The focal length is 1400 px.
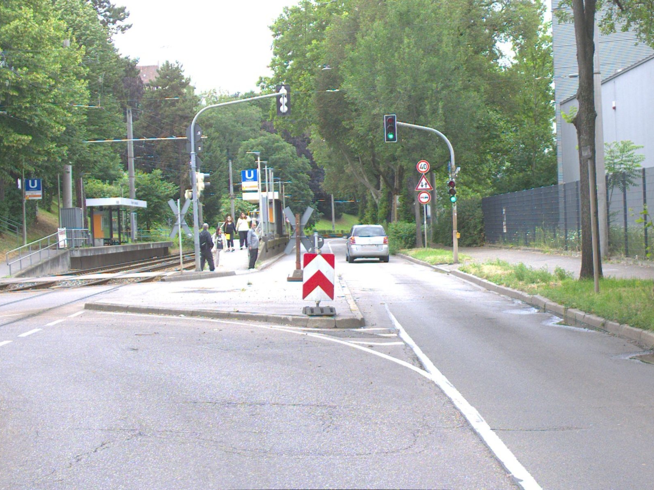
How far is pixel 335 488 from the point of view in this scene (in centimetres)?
820

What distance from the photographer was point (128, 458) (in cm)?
918

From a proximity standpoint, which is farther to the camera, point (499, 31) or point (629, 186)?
point (499, 31)

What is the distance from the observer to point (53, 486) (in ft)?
26.9

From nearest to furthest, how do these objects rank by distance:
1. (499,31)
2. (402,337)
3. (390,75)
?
(402,337)
(390,75)
(499,31)

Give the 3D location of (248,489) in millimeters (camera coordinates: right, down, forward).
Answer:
(-452, 1405, 8094)

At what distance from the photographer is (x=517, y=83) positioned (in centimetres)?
7391

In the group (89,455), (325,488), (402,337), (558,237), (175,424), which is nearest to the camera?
(325,488)

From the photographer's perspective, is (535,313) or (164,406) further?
(535,313)

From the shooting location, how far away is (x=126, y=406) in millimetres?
11774

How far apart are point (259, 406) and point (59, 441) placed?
8.58ft

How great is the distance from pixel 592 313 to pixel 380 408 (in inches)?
462

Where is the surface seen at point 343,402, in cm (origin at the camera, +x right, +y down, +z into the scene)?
(15, 137, 1228)

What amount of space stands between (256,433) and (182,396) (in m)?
2.40

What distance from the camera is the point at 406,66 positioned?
6963 centimetres

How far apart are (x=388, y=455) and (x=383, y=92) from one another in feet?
196

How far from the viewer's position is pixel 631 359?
17.0 meters

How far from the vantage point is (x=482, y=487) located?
819cm

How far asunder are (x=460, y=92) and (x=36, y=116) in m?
20.4

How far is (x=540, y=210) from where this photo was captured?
195ft

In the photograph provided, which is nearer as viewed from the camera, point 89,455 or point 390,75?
point 89,455

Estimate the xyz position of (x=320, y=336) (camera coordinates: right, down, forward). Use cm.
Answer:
(-10, 127, 1958)

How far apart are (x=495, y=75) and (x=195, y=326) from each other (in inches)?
2141
